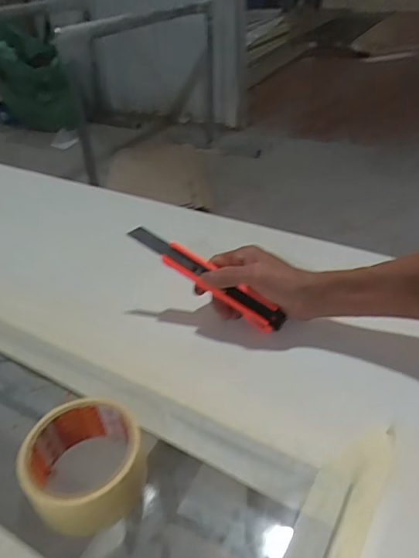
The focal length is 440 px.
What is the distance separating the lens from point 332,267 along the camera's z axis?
64.4 cm

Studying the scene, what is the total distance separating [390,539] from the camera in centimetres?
31.1

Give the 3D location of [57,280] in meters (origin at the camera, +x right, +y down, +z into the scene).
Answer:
(-0.311, 0.002, 0.905)

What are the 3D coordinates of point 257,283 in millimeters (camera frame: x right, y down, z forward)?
(48, 4, 442)

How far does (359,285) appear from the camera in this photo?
0.426 m

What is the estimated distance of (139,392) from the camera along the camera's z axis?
1.352ft

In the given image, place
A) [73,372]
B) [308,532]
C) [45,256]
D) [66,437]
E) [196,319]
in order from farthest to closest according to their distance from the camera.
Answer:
[45,256] → [196,319] → [73,372] → [66,437] → [308,532]

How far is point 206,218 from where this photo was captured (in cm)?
69.0

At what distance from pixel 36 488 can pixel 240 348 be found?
231mm

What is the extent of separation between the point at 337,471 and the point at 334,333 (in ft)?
0.546

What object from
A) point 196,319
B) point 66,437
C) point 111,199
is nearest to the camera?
point 66,437

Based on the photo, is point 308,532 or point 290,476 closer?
point 308,532

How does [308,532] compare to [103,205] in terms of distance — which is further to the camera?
[103,205]

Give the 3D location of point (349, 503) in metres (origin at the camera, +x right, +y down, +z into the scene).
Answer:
(0.103, 0.165, 0.325)

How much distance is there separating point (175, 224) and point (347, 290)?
1.131 ft

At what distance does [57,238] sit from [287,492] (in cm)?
67.9

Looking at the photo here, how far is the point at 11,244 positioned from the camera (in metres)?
0.919

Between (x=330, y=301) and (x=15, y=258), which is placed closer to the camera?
(x=330, y=301)

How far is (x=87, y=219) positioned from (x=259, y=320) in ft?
1.520

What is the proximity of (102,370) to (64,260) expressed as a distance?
48.2 cm

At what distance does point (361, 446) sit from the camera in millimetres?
362

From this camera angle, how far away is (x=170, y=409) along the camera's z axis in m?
0.397

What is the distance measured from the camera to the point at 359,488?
0.333 meters
